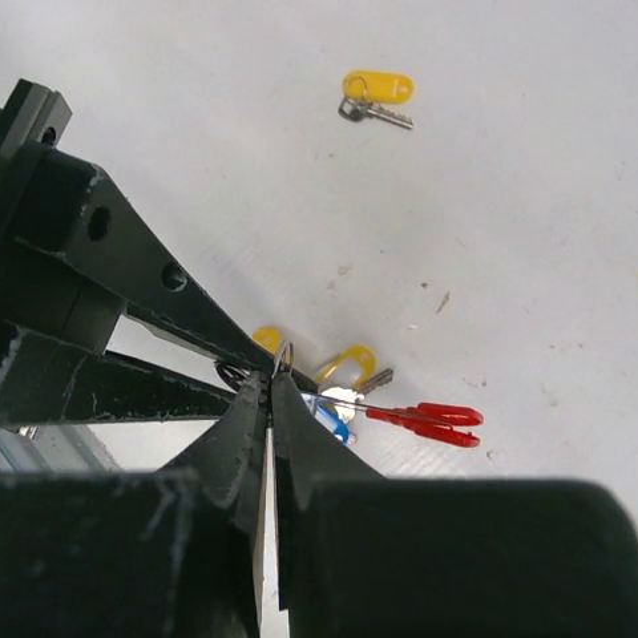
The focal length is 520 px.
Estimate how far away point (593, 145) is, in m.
0.333
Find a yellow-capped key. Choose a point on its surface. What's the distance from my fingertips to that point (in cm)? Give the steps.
Where the fingertips would meet: pixel (270, 384), depth ≈ 14.9 cm
Yellow-capped key: pixel (382, 87), depth ≈ 35.6 cm
Forward = object depth - fingertip depth = 35.6 - 14.9 = 20.7 cm
Right of the fingertips ≈ 7.5 cm
Down from the fingertips ≈ -18.1 cm
Total distance = √(forward² + right² + down²) = √(20.7² + 7.5² + (-18.1)²) = 28.5 cm
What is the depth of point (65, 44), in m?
0.405
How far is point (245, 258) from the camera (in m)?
0.358
